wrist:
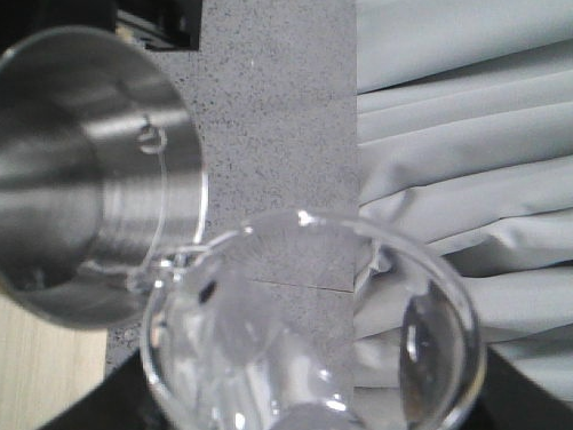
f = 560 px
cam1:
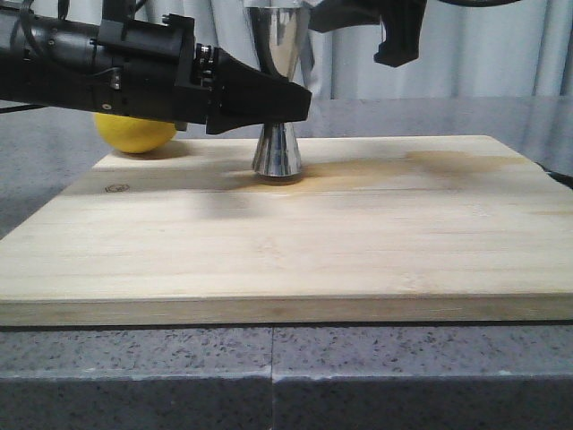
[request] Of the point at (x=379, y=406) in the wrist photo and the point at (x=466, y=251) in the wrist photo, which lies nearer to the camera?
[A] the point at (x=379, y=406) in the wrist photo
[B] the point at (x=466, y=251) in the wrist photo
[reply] A
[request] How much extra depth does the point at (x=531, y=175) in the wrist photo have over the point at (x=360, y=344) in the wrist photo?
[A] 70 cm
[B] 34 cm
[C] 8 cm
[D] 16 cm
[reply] B
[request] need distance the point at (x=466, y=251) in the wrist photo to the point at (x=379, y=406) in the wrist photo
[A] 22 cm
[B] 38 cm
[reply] B
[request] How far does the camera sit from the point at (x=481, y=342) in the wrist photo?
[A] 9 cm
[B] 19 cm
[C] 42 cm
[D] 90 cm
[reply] A
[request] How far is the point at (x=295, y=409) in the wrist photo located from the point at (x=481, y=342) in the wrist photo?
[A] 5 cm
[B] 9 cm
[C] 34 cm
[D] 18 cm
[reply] A
